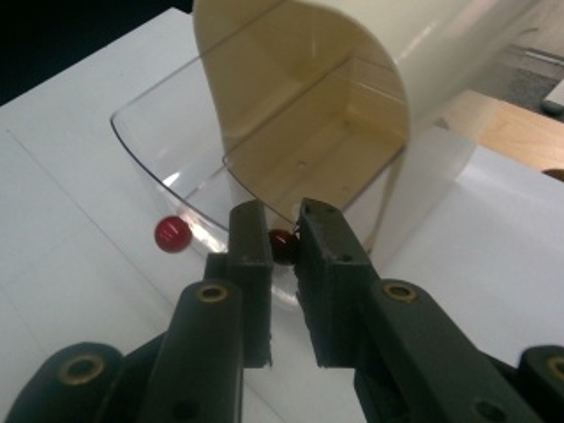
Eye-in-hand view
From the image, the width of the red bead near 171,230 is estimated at 1.6 centimetres.
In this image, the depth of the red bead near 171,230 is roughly 16.9 centimetres.
